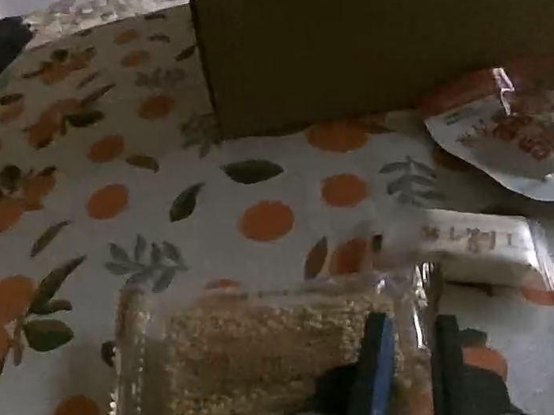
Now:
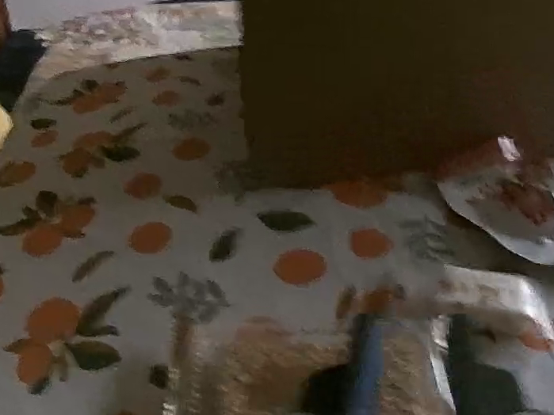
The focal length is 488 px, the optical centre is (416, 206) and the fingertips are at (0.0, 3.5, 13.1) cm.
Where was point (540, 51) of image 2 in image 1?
out of view
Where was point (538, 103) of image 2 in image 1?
[535, 31]
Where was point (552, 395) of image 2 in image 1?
out of view
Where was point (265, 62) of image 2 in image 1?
out of view
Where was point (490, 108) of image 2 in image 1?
[481, 38]
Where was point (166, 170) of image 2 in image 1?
[129, 130]
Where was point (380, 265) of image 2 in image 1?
[356, 214]
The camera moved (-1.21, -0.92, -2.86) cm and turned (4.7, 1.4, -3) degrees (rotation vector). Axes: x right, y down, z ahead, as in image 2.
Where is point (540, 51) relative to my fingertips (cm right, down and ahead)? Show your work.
Match in image 1: out of view, so can't triangulate
Estimated depth ~ 23.3 cm
Right of the camera ~ 6.3 cm
Down from the camera ~ -7.9 cm
From the fingertips = (right, down, depth) - fingertips = (6.3, -7.9, 23.3) - (0.0, 3.5, 13.1) = (6.3, -11.4, 10.2) cm
If I closed now, would that point be between the fingertips? no
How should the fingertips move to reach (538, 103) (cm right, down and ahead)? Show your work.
Match in image 1: (535, 31)
Lens distortion: too large to triangulate
Estimated depth ~ 25.9 cm
Right of the camera ~ 6.7 cm
Down from the camera ~ -5.7 cm
From the fingertips = (right, down, depth) - fingertips = (6.7, -5.7, 25.9) - (0.0, 3.5, 13.1) = (6.7, -9.2, 12.8) cm
If I closed now, would that point be between the fingertips? no
